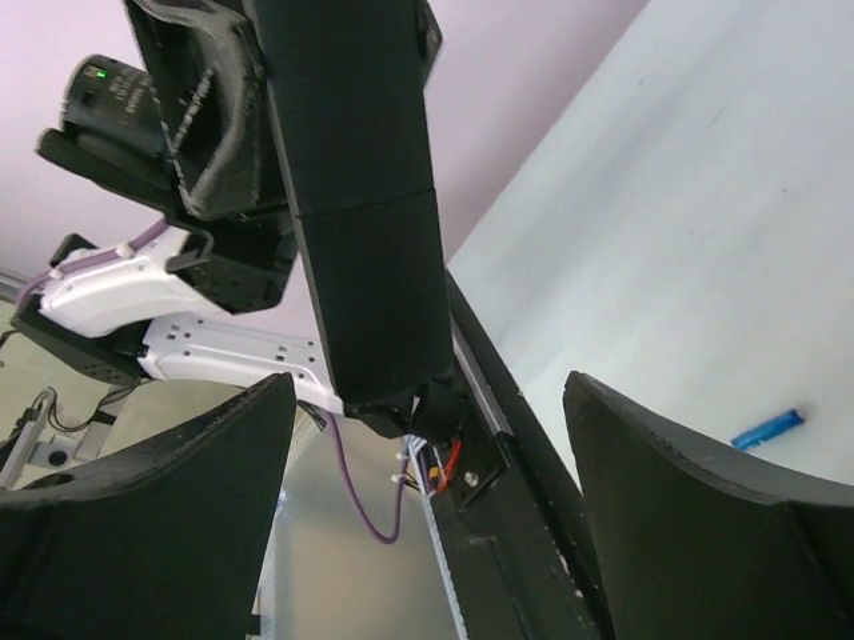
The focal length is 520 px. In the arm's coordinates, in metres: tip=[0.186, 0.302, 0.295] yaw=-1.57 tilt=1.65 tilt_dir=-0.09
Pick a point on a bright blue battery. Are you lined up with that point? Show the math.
Bright blue battery: at (787, 420)
Where the gripper would land, going straight down: (832, 597)
Offset right in the image ≈ 0.027 m (measured in the arm's xy plane; from this camera angle, the point appears left of the landing spot)
Offset up in the image ≈ 0.093 m
Image right, in the arm's axes = (cos(yaw), sin(yaw)) = (cos(-1.57), sin(-1.57)) = (0.001, -1.000)
Image up, in the arm's axes = (-sin(yaw), cos(yaw)) = (1.000, 0.001)
Move = offset right · image right + offset up · image up = 0.027 · (0.001, -1.000) + 0.093 · (1.000, 0.001) = (0.093, -0.027) m
New position = tip + move = (0.186, 0.302) + (0.093, -0.027) = (0.279, 0.275) m
Distance to move = √(0.093² + (-0.027)²) = 0.097 m
Lined up (within 0.02 m)? 0.097 ≥ 0.02, so no
